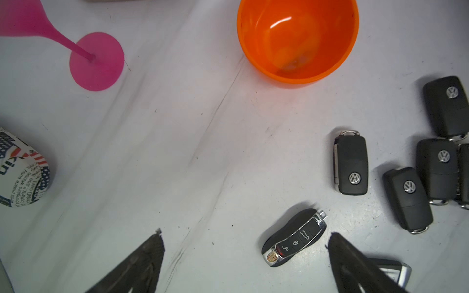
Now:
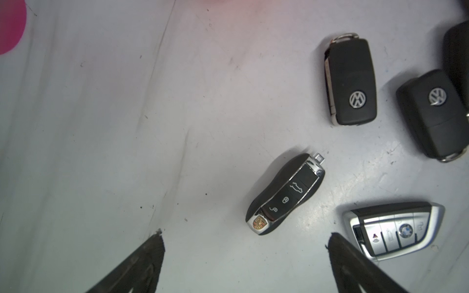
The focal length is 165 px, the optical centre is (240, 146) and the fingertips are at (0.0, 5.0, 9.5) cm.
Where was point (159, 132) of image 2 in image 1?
[205, 170]
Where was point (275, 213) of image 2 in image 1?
[286, 251]
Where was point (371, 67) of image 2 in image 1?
[366, 156]
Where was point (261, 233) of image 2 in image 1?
[272, 265]
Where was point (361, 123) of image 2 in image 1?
[356, 194]
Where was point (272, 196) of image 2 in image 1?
[285, 238]
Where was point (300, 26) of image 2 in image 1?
[319, 116]
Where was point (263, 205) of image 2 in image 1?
[277, 243]
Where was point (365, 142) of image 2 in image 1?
[357, 207]
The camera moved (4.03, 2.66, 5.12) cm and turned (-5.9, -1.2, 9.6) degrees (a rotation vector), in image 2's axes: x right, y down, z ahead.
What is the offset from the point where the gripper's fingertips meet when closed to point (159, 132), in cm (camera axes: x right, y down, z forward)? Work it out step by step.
In image 1: (205, 170)
Lens distortion: small
With the camera's turn undone = (205, 170) rotated by (5.9, 1.2, -9.6) degrees = (212, 158)
Disparity in x = 212 - 159 = 53 px
Pixels from centre = 212 - 240 = -28 px
Depth = (focal length · move right - pixels from centre · move ahead) / disparity = (165 · 4.03 - (-28) · 5.12) / 53 = (664.95 - (-143.36)) / 53 = 808.31 / 53 = 15.3 cm
Right of the camera = (x - centre x) · depth / focal length = (159 - 240) · 15.3 / 165 = -7.5 cm
Down from the camera = (y - centre y) · depth / focal length = (132 - 146) · 15.3 / 165 = -1.3 cm
From the fingertips = (right, down, depth) - fingertips = (-7.5, -1.3, 15.3) - (0.0, 5.0, 9.5) = (-7.5, -6.3, 5.8) cm
Between the fingers? no
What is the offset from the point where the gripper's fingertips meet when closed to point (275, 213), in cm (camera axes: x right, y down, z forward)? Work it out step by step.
In image 1: (286, 251)
Lens distortion: small
With the camera's turn undone = (286, 251) rotated by (5.9, 1.2, -9.6) degrees = (302, 220)
Disparity in x = 302 - 275 = 27 px
Pixels from centre = 302 - 240 = 62 px
Depth = (focal length · move right - pixels from centre · move ahead) / disparity = (165 · 4.03 - 62 · 5.12) / 27 = (664.95 - 317.44) / 27 = 347.51 / 27 = 12.9 cm
Right of the camera ≈ 2.7 cm
Down from the camera ≈ 4.9 cm
From the fingertips = (right, down, depth) - fingertips = (2.7, 4.9, 12.9) - (0.0, 5.0, 9.5) = (2.7, -0.1, 3.4) cm
Between the fingers? no
